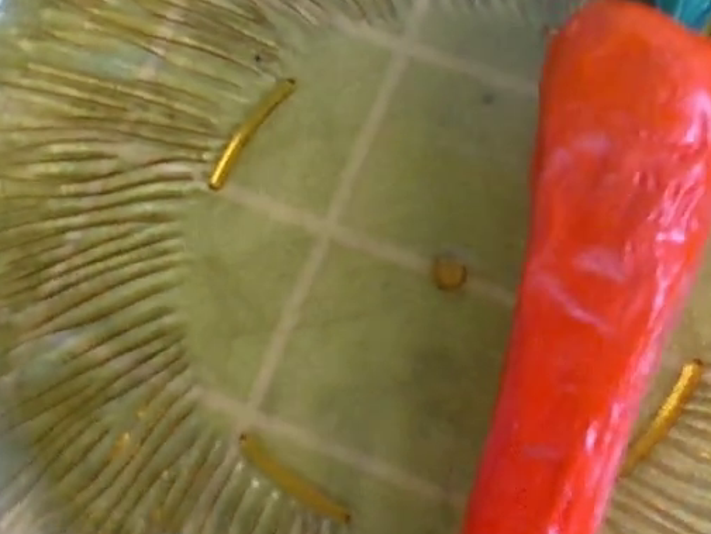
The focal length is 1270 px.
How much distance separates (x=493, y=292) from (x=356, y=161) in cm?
3.6

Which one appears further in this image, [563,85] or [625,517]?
[625,517]

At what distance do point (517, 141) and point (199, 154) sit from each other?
0.061 m

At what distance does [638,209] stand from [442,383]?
0.187ft

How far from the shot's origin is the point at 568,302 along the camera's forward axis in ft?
0.648

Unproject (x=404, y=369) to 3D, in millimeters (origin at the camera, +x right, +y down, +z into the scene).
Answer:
(9, 19, 236)

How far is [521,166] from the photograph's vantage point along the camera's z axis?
23.7 centimetres

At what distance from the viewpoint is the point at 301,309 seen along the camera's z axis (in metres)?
0.241

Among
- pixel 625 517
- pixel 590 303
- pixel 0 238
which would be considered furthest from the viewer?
pixel 0 238

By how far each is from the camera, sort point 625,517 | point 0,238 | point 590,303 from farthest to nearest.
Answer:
point 0,238, point 625,517, point 590,303

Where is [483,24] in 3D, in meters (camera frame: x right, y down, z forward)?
(0.024, -0.046, 0.243)

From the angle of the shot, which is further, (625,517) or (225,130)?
(225,130)

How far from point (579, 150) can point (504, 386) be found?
40 mm

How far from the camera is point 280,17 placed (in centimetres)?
24.8

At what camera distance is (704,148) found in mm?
193

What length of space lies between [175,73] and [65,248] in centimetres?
3.9

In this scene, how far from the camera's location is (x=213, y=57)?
0.249 m

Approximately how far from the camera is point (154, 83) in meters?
0.249

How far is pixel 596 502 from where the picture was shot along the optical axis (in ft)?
0.655

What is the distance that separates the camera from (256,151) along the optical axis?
0.247 metres

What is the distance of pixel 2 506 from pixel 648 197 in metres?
0.128

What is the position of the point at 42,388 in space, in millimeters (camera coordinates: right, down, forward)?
(-58, 23, 244)

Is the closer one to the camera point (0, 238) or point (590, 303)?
point (590, 303)
